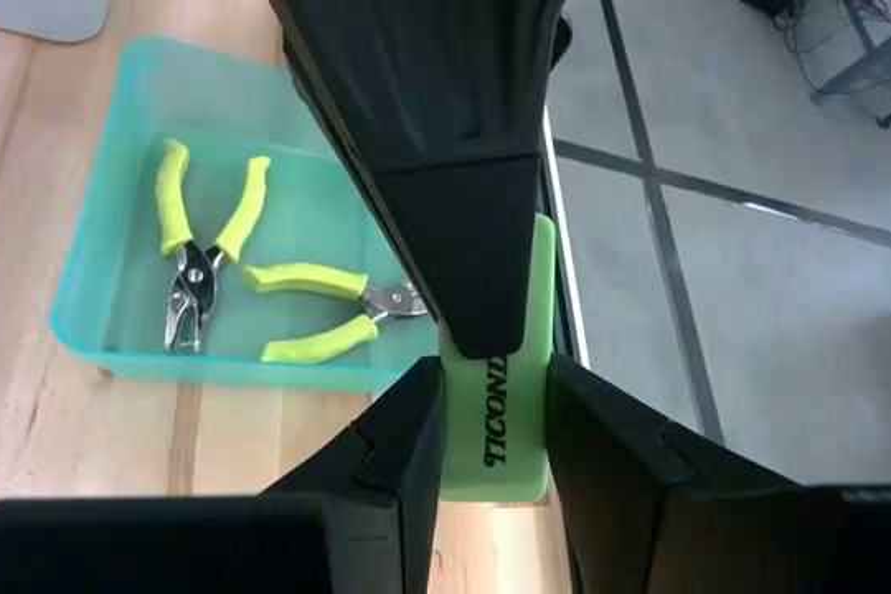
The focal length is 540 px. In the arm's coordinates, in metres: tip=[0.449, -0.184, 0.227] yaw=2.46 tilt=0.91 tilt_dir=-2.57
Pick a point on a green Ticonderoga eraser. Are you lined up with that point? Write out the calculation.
Green Ticonderoga eraser: pixel (495, 462)
Where the gripper would land if lowered vertically: (501, 385)
Error right in the picture ≈ -0.002 m
Error up in the picture ≈ -0.015 m
Picture right, in the arm's axes = (cos(yaw), sin(yaw)) = (cos(2.46), sin(2.46)) = (-0.777, 0.630)
Picture up, in the arm's axes = (-sin(yaw), cos(yaw)) = (-0.630, -0.777)
Move = error right · picture right + error up · picture up = -0.002 · (-0.777, 0.630) + (-0.015) · (-0.630, -0.777) = (0.011, 0.010) m
Target = tip + move = (0.449, -0.184) + (0.011, 0.010) = (0.460, -0.174) m
Length of the move = √(0.011² + 0.010²) = 0.015 m
Lined up (within 0.02 m)? 0.015 < 0.02, so yes
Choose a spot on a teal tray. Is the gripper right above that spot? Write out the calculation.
Teal tray: pixel (202, 98)
Where the gripper would land if lowered vertically: (501, 385)
Error right in the picture ≈ -0.104 m
Error up in the picture ≈ 0.226 m
Picture right, in the arm's axes = (cos(yaw), sin(yaw)) = (cos(2.46), sin(2.46)) = (-0.777, 0.630)
Picture up, in the arm's axes = (-sin(yaw), cos(yaw)) = (-0.630, -0.777)
Move = error right · picture right + error up · picture up = -0.104 · (-0.777, 0.630) + 0.226 · (-0.630, -0.777) = (-0.062, -0.241) m
Target = tip + move = (0.449, -0.184) + (-0.062, -0.241) = (0.387, -0.425) m
Length of the move = √((-0.062)² + (-0.241)²) = 0.249 m
Lined up (within 0.02 m)? 0.249 ≥ 0.02, so no
